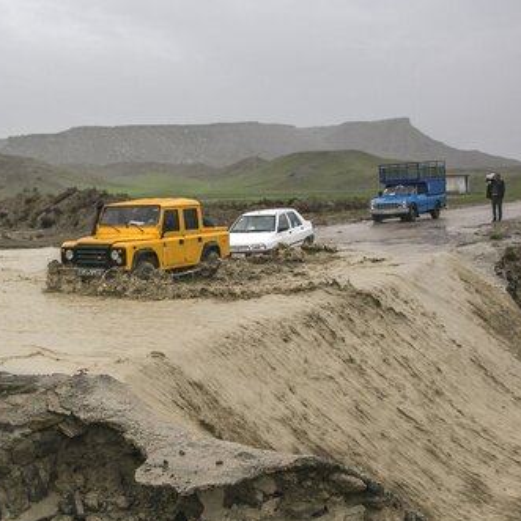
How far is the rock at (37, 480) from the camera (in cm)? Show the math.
Edge pixels: (35, 463), (35, 501)
True size ≈ 30.3 cm
Apparent size = 501 − 463 = 38 px
Focal length ≈ 790 px
Distance = focal length × true size ÷ apparent size = 790 × 30.3 ÷ 38 = 629.9 cm
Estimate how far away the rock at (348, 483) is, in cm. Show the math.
Edge pixels: (329, 479), (367, 488)
True size ≈ 30.2 cm
Apparent size = √((367 − 329)² + (488 − 479)²) = 39 px
Distance = focal length × true size ÷ apparent size = 790 × 30.2 ÷ 39 = 611.7 cm
